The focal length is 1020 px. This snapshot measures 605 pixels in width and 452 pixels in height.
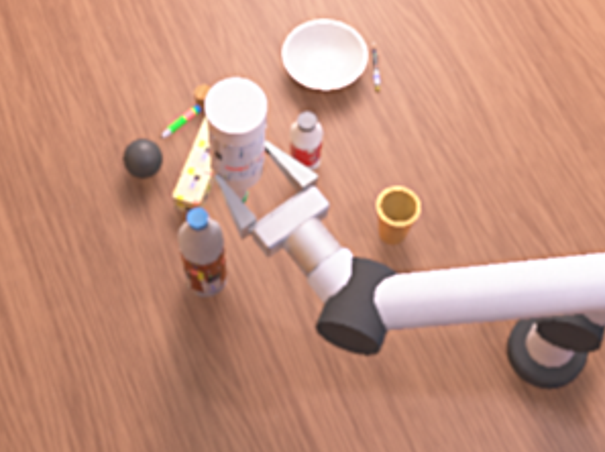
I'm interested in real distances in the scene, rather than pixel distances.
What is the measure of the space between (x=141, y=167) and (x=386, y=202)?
0.40 metres

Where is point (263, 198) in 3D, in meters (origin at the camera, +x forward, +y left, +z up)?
(1.694, 0.064, 0.046)

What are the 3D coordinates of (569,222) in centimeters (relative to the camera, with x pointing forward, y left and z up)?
(168.7, -43.8, 0.5)

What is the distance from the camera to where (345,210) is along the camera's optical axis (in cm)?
168.7

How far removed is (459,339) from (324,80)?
1.712 ft

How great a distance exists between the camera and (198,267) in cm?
151.4

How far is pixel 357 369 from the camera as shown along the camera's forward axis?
1.56 metres

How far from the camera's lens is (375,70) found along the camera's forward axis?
1.81 m

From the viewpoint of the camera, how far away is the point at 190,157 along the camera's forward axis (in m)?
1.68

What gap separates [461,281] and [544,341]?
22.1 centimetres

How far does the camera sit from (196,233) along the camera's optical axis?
4.775 feet

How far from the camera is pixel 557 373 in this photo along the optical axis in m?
1.53

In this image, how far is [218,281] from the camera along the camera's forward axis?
5.189 ft

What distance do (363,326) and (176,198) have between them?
0.48m
